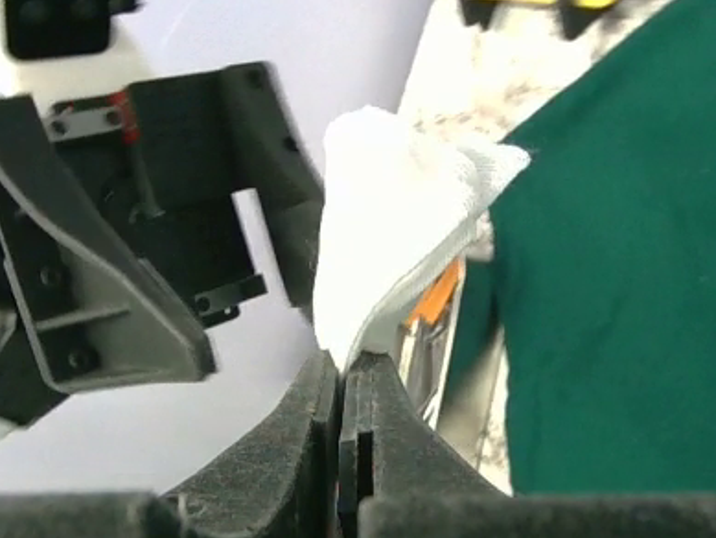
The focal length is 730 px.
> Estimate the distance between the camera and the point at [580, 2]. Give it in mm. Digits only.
435
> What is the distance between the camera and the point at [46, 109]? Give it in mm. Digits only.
272
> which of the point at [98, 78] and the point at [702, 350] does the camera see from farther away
point at [702, 350]
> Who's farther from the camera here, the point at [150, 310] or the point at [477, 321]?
point at [477, 321]
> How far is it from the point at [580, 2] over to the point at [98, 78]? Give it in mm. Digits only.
294
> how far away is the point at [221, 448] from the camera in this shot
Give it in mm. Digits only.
928
